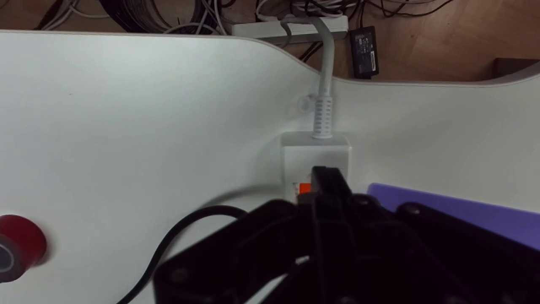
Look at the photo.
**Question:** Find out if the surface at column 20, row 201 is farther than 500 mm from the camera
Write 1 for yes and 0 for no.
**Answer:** 0

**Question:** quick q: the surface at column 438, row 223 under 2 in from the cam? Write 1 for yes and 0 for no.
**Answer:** 0

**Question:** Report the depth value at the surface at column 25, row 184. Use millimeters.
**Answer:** 265 mm

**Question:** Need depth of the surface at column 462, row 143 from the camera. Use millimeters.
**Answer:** 252 mm

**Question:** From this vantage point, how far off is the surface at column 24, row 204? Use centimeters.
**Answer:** 27.1 cm

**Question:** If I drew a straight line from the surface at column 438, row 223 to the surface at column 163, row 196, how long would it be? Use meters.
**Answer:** 0.221 m

